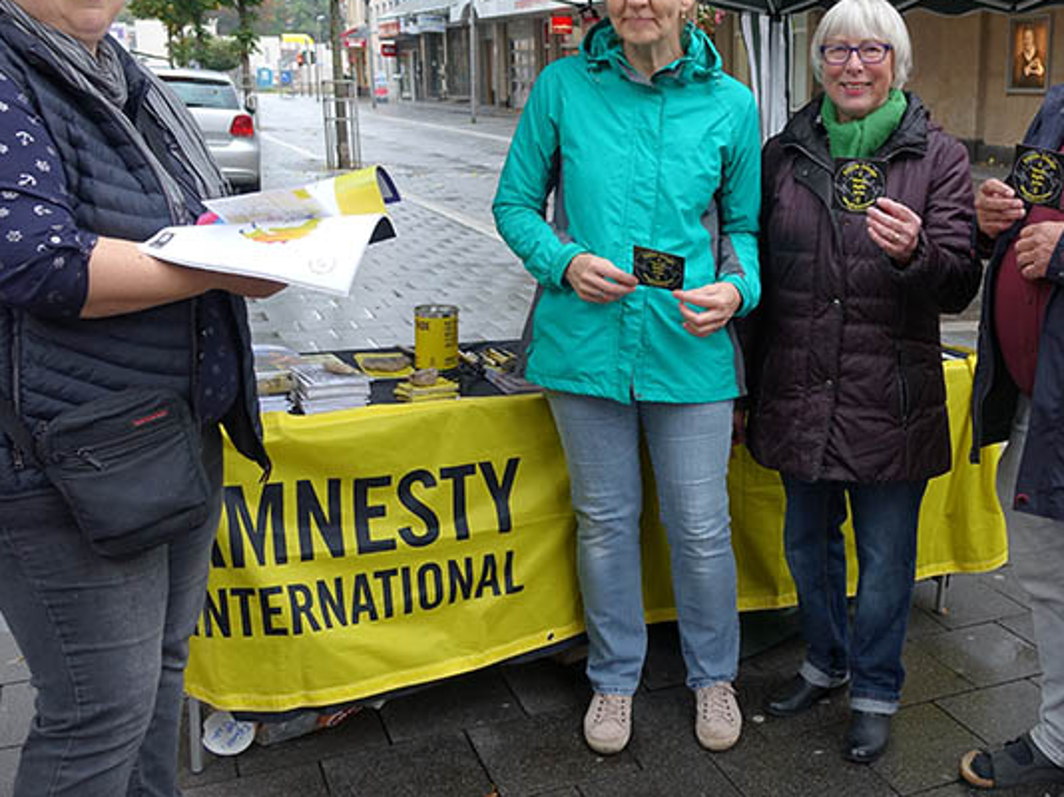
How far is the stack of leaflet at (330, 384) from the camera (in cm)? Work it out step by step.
Endpoints: (292, 383), (370, 383)
Real size ≈ 21.1 cm
Size in the image = 370 - 292 = 78 px
Focal length ≈ 1110 px
Distance = focal length × real size / size in the image = 1110 × 21.1 / 78 = 300.3 cm
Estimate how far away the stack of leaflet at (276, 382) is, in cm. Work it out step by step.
Endpoints: (276, 345), (276, 412)
Real size ≈ 18.8 cm
Size in the image = 412 - 345 = 67 px
Distance = focal length × real size / size in the image = 1110 × 18.8 / 67 = 311.5 cm
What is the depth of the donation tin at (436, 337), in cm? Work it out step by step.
Endpoints: (436, 303), (436, 370)
Real size ≈ 20.7 cm
Size in the image = 370 - 303 = 67 px
Distance = focal length × real size / size in the image = 1110 × 20.7 / 67 = 342.9 cm
